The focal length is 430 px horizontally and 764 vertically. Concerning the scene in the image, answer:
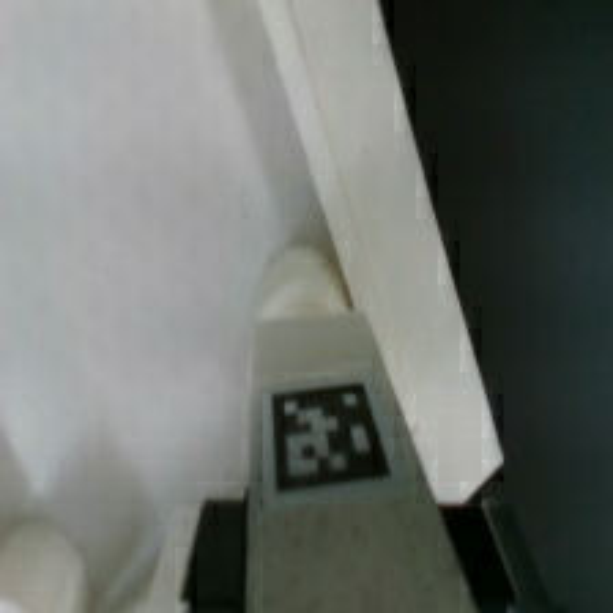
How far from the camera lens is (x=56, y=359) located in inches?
5.93

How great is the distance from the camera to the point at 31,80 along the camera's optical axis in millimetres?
136

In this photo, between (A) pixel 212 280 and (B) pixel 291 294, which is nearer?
(B) pixel 291 294

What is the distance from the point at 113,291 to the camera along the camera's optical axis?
5.81 inches

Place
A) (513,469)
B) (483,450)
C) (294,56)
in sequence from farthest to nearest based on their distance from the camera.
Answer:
(513,469)
(483,450)
(294,56)

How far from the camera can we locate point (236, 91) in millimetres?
139

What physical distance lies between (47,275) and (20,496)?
0.050 m

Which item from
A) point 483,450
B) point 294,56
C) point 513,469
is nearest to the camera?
point 294,56

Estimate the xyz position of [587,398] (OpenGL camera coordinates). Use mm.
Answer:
(103, -20, -163)

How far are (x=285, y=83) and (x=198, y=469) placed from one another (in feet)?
0.288

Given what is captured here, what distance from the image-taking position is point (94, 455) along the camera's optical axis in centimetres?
15.7

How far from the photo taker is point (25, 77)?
0.447ft

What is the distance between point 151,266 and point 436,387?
9.5 centimetres

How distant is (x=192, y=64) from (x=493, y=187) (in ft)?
0.337

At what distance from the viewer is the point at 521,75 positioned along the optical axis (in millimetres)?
143

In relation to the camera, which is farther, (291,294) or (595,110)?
(595,110)

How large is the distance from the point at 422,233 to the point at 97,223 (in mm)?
105

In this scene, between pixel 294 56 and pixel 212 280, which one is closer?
pixel 294 56

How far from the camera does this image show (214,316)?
0.150 metres

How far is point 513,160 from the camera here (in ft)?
0.484

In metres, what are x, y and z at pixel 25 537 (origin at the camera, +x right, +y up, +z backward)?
(-0.101, -0.047, -0.154)

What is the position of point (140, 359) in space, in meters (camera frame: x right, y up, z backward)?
(-0.060, -0.011, -0.152)
